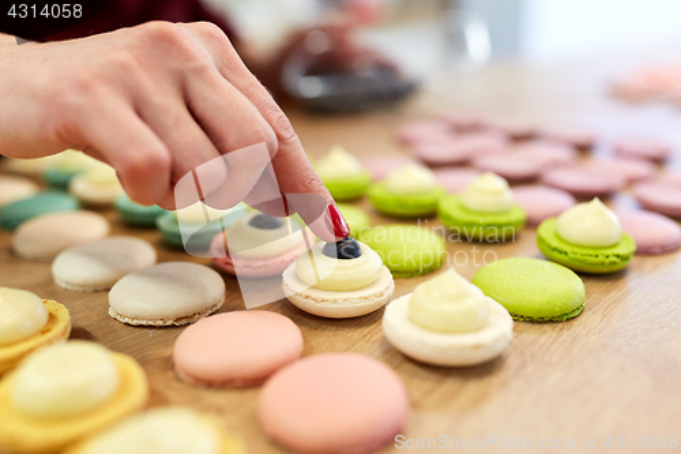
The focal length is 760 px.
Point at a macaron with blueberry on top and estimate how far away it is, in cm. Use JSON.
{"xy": [338, 280], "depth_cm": 28.2}
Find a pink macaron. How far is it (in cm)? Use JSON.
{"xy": [236, 348], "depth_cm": 25.2}
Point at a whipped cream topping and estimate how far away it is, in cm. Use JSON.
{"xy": [448, 304], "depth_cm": 25.4}
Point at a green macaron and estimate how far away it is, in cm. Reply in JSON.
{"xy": [533, 289], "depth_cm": 28.8}
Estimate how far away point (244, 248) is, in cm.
32.0
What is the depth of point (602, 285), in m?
0.314
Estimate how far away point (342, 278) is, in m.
0.282
